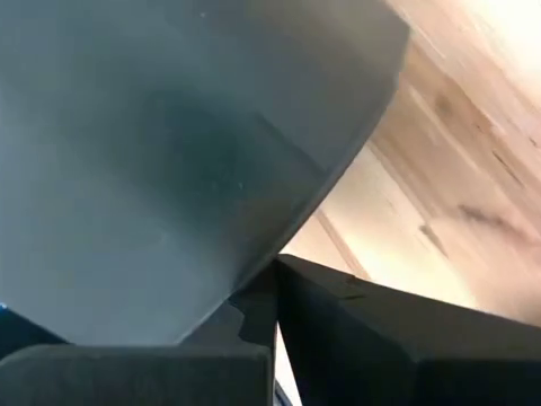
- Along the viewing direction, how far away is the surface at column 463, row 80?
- 18.2 cm.
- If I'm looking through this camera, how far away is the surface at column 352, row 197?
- 23.1 cm.
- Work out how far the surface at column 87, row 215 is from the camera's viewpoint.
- 8.8 cm.
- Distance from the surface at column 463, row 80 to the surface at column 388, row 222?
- 8.4 cm.
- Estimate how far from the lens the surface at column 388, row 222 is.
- 22.1 cm.
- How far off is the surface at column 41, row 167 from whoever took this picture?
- 8.4 cm.
